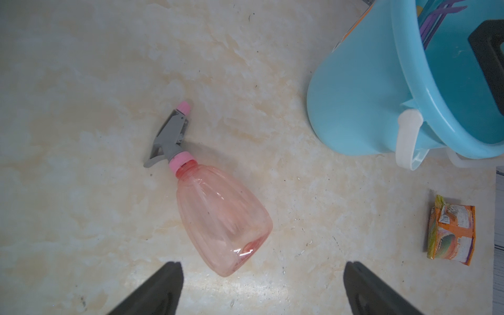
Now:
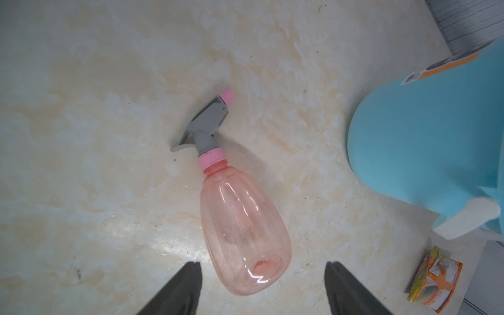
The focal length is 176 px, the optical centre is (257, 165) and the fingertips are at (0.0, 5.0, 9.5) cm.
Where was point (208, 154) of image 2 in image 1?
[175, 158]
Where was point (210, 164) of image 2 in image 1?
[180, 167]
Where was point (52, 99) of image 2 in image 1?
[35, 150]
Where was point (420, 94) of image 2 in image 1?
[344, 51]
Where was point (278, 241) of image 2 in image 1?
[264, 224]
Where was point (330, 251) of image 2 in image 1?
[326, 226]
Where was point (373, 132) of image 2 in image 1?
[323, 99]
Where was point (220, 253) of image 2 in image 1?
[207, 248]
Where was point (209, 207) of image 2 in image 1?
[187, 207]
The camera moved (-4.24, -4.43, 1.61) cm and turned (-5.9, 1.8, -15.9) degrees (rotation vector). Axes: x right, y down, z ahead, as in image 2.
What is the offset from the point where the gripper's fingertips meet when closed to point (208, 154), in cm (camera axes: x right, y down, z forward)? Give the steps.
Same point in image 1: (175, 158)
Lens distortion: small
Corrected for the turn = (175, 158) rotated by (5.9, -1.8, 15.9) degrees = (175, 116)
Disparity in y = 116 - 154 = -38 px
Pixels from centre = 116 - 165 = -49 px
Depth = (focal length * move down - pixels from centre * move ahead) / disparity = (176 * (-4.43) - (-49) * 1.61) / (-38) = (-779.68 - (-78.89)) / (-38) = -700.79 / (-38) = 18.4 cm
Right of the camera = (x - centre x) * depth / focal length = (208 - 257) * 18.4 / 176 = -5.1 cm
Down from the camera = (y - centre y) * depth / focal length = (154 - 165) * 18.4 / 176 = -1.1 cm
From the fingertips = (right, down, depth) - fingertips = (-5.1, -1.1, 18.4) - (0.0, 5.0, 9.5) = (-5.1, -6.1, 8.9) cm
Is that point where the fingertips would close? no
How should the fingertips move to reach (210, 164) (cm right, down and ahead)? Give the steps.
Same point in image 1: (180, 167)
Lens distortion: small
Corrected for the turn = (180, 167) rotated by (5.9, -1.8, 15.9) degrees = (178, 126)
Disparity in y = 126 - 164 = -38 px
Pixels from centre = 126 - 165 = -39 px
Depth = (focal length * move down - pixels from centre * move ahead) / disparity = (176 * (-4.43) - (-39) * 1.61) / (-38) = (-779.68 - (-62.79)) / (-38) = -716.89 / (-38) = 18.9 cm
Right of the camera = (x - centre x) * depth / focal length = (210 - 257) * 18.9 / 176 = -5.0 cm
Down from the camera = (y - centre y) * depth / focal length = (164 - 165) * 18.9 / 176 = -0.1 cm
From the fingertips = (right, down, depth) - fingertips = (-5.0, -0.1, 18.9) - (0.0, 5.0, 9.5) = (-5.0, -5.1, 9.4) cm
Is that point where the fingertips would close? no
